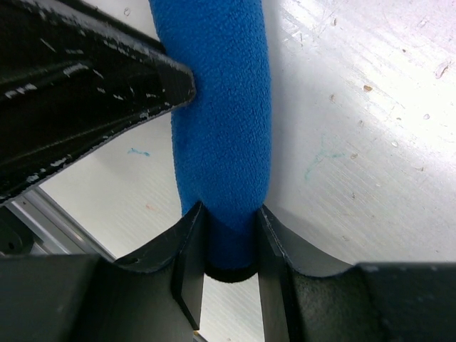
**Would the hand remain short of the blue cloth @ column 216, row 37 following a 20 millimeters forward move along its axis? Return JSON.**
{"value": true}

**How far left/right must the TCP travel to sit in line with the blue cloth? I need it in millimetres. No need to be exact. Return JSON. Use signs: + is right.**
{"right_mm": -6}

